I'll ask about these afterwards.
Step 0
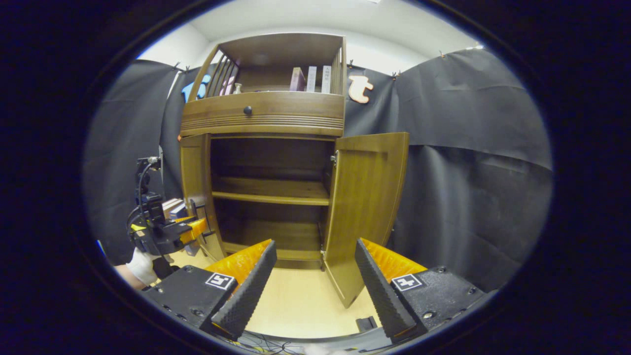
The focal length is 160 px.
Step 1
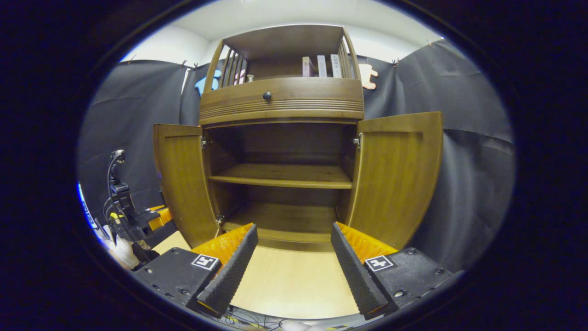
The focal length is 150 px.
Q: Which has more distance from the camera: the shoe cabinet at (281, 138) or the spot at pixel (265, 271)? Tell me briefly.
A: The shoe cabinet at (281, 138), it's more distant.
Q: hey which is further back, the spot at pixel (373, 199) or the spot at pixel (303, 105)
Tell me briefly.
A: I think the spot at pixel (303, 105).
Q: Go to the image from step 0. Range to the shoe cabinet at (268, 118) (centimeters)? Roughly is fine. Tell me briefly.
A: 41 centimeters or so.
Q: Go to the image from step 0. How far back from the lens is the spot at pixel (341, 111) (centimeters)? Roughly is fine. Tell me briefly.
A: It's about 42 centimeters away.
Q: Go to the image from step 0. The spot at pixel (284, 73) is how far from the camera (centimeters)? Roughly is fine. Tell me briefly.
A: Close to 70 centimeters.
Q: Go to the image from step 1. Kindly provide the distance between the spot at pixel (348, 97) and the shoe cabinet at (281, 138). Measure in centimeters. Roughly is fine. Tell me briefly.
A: approx 51 centimeters
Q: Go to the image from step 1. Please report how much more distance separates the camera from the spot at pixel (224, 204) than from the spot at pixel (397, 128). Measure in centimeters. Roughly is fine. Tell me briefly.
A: Around 43 centimeters deeper.
